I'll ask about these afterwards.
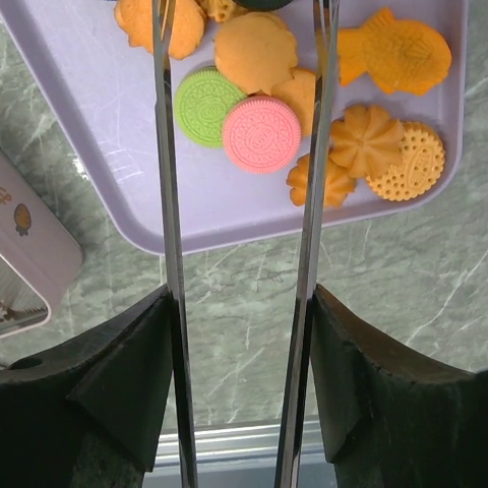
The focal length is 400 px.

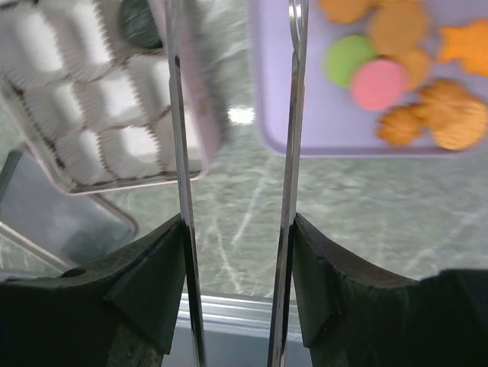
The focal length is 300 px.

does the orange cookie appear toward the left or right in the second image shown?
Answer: right
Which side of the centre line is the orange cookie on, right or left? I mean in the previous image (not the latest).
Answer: right
